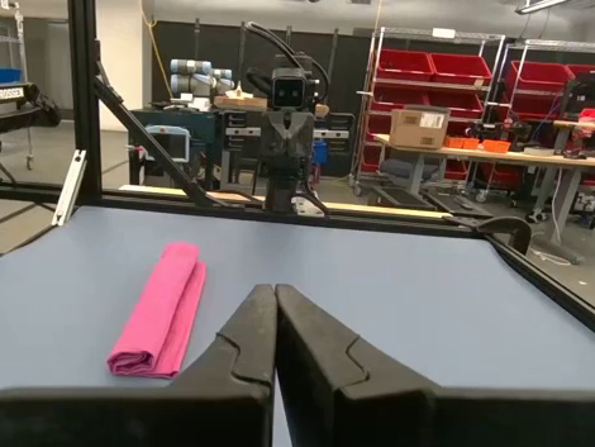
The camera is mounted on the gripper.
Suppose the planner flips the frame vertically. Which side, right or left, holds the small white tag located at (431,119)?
Right.
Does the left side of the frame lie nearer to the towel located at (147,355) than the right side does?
Yes.
